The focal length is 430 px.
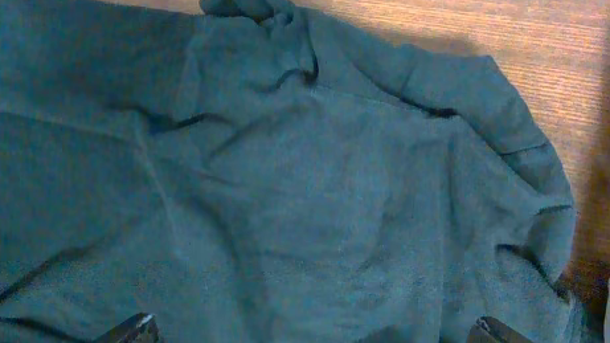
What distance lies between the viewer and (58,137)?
33.0 centimetres

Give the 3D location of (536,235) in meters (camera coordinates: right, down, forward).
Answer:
(0.141, 0.039, 0.256)

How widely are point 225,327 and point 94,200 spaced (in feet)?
0.45

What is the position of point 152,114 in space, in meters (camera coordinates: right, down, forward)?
(-0.112, -0.042, 0.320)

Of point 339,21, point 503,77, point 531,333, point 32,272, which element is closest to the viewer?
point 531,333

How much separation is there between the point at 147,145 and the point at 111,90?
0.06 meters

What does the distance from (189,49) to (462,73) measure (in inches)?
7.61

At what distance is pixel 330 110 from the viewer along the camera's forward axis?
0.949ft

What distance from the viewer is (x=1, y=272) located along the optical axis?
0.32 meters

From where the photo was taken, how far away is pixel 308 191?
0.30 m

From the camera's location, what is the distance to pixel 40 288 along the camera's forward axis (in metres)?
0.31

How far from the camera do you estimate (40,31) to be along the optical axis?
0.35m

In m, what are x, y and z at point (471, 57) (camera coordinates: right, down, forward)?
(0.109, -0.075, 0.280)

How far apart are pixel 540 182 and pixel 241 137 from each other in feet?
0.65

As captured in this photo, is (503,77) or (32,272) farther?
(32,272)

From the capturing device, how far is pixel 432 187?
28.5 cm

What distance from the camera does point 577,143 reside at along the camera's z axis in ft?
0.91

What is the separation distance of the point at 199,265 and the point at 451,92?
21.0cm

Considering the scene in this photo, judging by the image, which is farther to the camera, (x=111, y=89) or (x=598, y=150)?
(x=111, y=89)

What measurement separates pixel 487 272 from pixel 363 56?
0.524ft

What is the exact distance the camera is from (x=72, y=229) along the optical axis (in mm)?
321

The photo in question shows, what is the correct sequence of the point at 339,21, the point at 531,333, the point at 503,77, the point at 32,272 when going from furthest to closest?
the point at 32,272
the point at 339,21
the point at 503,77
the point at 531,333
